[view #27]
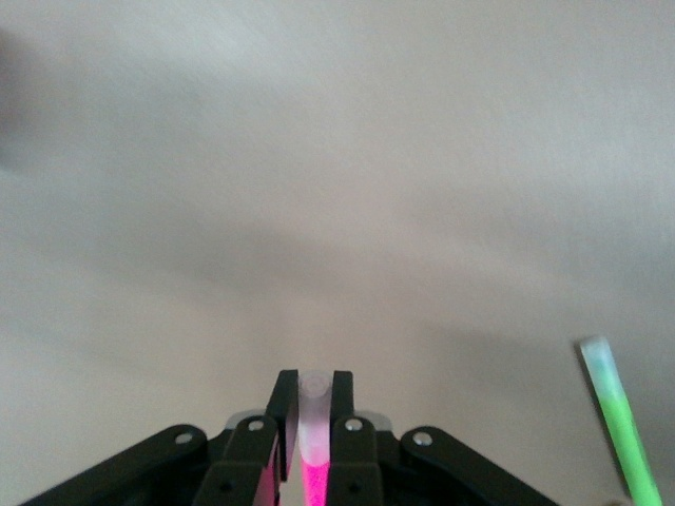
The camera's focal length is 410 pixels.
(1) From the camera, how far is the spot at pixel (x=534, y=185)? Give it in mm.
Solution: 229
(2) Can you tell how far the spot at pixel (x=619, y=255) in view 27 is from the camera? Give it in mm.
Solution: 232
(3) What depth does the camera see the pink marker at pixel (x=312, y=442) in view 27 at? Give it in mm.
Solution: 160
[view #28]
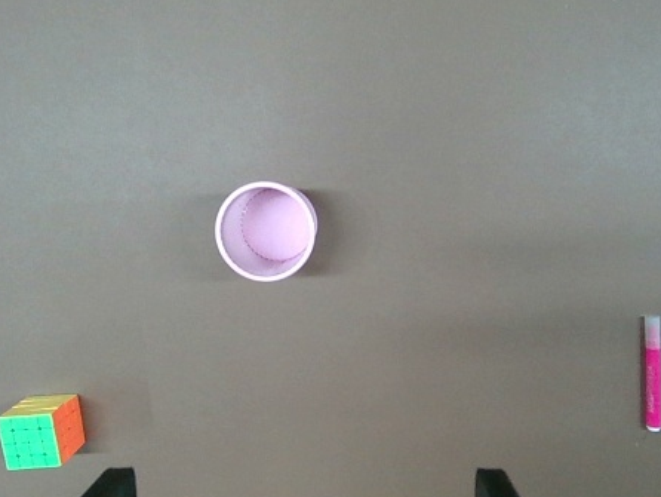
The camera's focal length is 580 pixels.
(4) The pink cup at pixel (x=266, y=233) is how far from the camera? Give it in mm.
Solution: 613
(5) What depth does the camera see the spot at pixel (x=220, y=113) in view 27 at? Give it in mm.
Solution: 249
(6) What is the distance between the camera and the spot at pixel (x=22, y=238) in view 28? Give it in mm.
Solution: 629
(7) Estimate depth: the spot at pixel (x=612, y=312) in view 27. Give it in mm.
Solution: 243
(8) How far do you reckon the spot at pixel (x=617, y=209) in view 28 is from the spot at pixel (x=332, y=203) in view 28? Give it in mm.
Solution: 301
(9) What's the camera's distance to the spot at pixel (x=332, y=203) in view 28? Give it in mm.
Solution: 613
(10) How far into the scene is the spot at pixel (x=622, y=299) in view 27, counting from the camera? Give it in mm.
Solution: 239
